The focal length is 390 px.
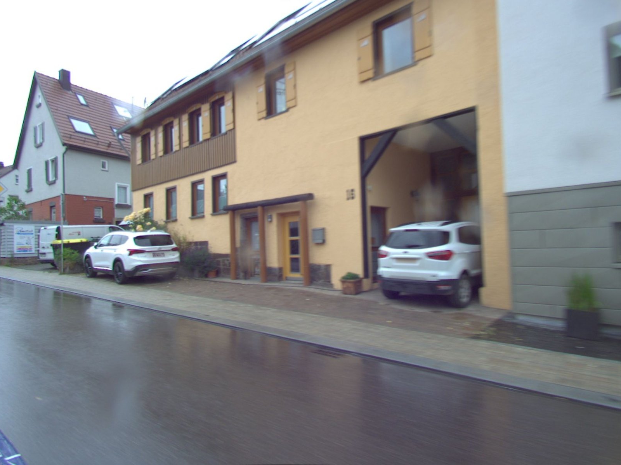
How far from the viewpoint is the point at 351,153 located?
981 centimetres

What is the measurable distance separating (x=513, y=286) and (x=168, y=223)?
42.2 feet

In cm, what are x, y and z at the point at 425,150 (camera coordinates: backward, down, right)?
(-1231, -248, 359)

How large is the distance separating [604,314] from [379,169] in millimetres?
5857

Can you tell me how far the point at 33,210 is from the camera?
84.8 feet

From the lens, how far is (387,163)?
1065 centimetres

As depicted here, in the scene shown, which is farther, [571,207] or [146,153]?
[146,153]

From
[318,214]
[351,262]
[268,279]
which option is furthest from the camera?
[268,279]

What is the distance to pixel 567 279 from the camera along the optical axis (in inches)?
249

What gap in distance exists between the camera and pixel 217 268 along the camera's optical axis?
13367 mm

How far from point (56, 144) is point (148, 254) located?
17.2m

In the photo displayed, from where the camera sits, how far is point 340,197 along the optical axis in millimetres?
9982

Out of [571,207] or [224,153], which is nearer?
[571,207]

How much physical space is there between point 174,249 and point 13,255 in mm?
13947

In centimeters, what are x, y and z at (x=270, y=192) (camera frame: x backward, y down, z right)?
(-1172, -118, -123)

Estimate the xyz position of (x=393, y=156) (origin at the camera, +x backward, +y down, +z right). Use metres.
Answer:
(-10.91, -2.06, 2.30)

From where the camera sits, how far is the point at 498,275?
755cm

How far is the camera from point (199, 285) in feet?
37.6

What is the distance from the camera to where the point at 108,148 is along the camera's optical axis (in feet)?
83.3

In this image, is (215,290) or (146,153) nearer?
(215,290)

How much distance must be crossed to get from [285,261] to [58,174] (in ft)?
64.1

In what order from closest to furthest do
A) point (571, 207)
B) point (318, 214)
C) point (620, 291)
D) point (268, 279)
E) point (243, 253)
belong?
1. point (620, 291)
2. point (571, 207)
3. point (318, 214)
4. point (268, 279)
5. point (243, 253)

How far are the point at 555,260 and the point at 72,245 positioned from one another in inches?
676
